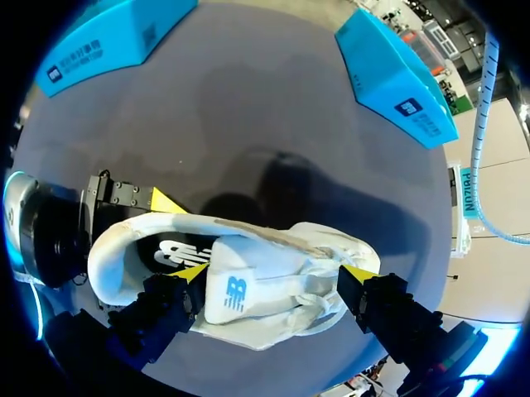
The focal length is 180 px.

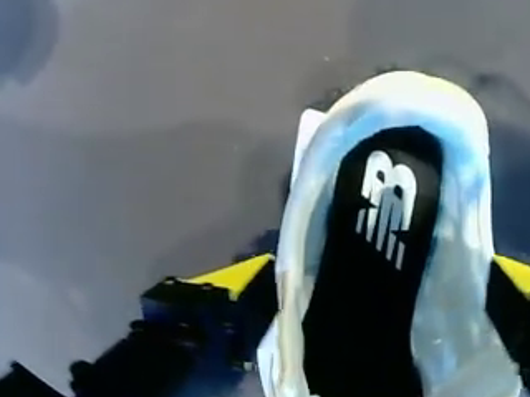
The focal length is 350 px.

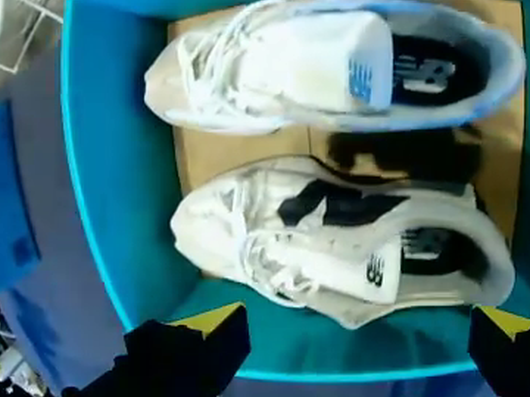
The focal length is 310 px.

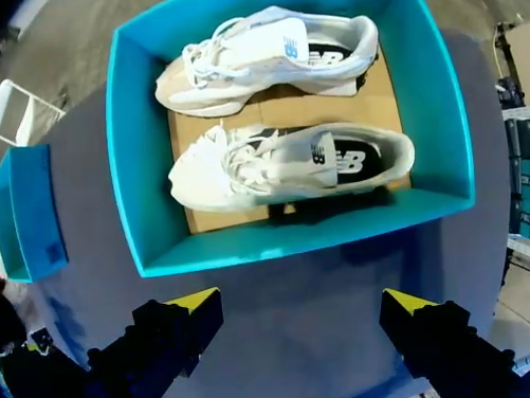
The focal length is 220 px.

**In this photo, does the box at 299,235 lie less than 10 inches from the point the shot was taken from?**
yes

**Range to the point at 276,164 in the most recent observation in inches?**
about 9 inches

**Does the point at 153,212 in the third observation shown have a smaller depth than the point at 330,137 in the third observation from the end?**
no

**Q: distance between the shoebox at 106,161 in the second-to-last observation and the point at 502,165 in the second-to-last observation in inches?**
about 14 inches

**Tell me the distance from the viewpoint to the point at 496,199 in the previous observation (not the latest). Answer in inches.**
about 9 inches

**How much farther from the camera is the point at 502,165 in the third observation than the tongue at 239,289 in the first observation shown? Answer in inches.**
5 inches

